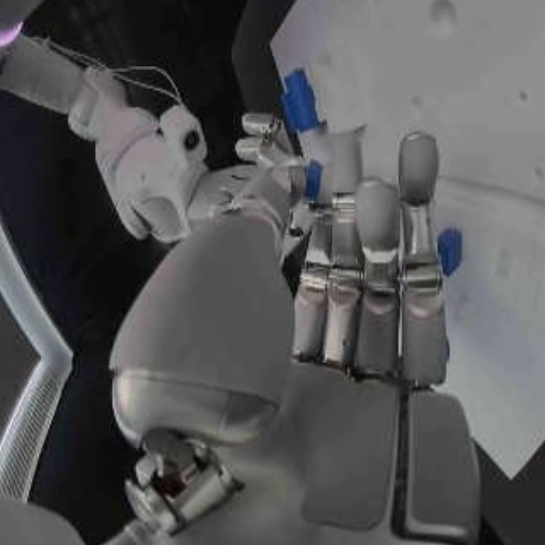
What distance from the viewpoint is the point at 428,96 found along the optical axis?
105 mm

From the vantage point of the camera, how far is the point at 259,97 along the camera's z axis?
18.03 inches

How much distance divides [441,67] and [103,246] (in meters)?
1.789

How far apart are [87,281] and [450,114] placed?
2006 mm

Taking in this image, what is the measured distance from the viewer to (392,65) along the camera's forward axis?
119 mm

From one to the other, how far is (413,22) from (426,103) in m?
0.042

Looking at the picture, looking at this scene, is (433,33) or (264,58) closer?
(433,33)

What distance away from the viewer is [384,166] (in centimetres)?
18.3

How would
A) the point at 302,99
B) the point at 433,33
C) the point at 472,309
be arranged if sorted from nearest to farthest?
the point at 433,33 → the point at 472,309 → the point at 302,99

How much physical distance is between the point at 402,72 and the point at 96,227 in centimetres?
173.3

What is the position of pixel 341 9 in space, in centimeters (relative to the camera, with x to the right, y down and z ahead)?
(5.8, -17.2, 13.2)

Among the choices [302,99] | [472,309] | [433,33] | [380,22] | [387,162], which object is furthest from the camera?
[302,99]

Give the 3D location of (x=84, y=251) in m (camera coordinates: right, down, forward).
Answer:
(-1.342, -0.070, 1.318)

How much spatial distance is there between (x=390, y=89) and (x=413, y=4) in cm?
5.7

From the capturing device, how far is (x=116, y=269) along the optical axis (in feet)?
4.709

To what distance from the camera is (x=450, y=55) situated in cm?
7.7

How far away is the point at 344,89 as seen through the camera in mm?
167

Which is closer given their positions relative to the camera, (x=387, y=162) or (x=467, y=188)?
(x=467, y=188)

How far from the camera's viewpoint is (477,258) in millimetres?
118

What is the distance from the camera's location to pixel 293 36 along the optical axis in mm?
216

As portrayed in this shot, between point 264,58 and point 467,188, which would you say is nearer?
point 467,188

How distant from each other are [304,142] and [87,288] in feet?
6.100

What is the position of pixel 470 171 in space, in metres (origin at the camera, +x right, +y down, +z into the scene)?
(0.117, -0.043, 0.098)
